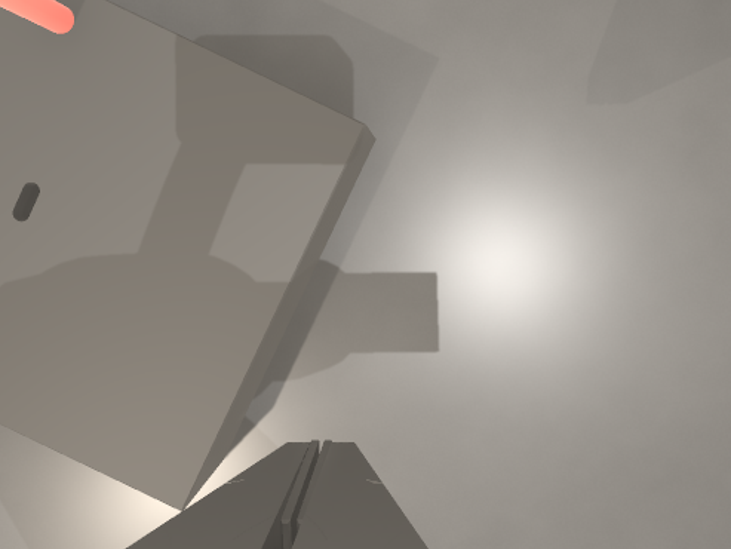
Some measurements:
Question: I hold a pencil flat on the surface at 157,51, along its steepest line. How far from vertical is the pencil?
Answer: Approximately 90 deg

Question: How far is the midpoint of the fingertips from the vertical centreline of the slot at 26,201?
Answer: Approximately 0.114m

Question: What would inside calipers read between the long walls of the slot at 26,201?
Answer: Approximately 0.005m

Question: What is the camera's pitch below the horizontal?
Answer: Approximately 82 deg

